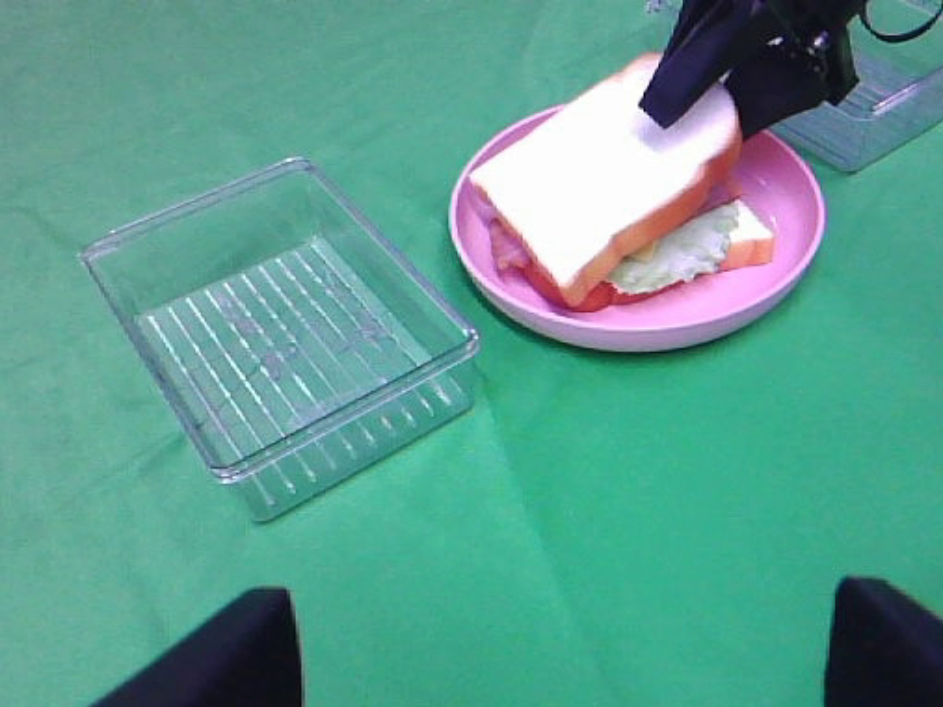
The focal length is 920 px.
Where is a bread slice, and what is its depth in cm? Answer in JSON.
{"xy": [597, 181], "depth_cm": 49.2}
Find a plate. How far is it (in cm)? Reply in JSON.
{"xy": [698, 311], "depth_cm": 49.9}
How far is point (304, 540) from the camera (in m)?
0.421
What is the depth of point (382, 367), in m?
0.489
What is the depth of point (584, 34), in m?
0.703
